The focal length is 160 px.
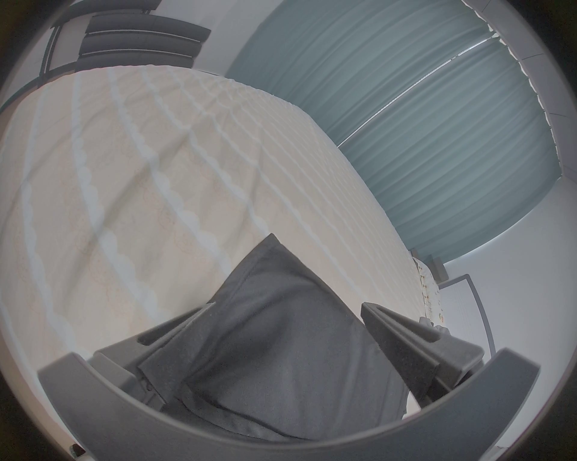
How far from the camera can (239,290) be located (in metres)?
0.14

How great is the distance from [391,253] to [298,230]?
0.59 m

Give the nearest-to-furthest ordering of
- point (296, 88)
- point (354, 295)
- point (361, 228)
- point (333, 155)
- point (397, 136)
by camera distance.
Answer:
point (354, 295), point (361, 228), point (333, 155), point (397, 136), point (296, 88)

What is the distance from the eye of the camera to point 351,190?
1.981ft

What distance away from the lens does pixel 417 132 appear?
978mm

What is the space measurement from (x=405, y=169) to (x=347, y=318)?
154.1 centimetres

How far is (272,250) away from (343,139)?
4.929ft

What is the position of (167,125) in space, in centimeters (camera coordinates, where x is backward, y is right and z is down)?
(-16.9, -18.0, -15.7)

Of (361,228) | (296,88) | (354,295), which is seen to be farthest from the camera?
(296,88)

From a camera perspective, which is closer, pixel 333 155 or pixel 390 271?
pixel 390 271

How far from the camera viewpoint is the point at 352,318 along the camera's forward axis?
231mm

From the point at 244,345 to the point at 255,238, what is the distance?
0.12 m

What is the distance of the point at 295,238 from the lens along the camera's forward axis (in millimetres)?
240

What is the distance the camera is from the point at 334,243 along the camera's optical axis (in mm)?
310

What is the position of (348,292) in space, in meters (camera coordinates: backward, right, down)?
(-0.266, 0.111, 0.115)

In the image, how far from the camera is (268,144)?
329mm

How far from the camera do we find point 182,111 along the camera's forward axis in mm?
202

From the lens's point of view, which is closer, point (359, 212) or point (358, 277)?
point (358, 277)

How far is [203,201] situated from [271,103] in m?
0.63

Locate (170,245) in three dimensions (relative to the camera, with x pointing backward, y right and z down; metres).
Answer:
(-0.123, -0.107, 0.013)

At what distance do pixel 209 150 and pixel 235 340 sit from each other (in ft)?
0.80

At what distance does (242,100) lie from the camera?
0.37m

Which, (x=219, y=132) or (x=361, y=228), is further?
(x=361, y=228)
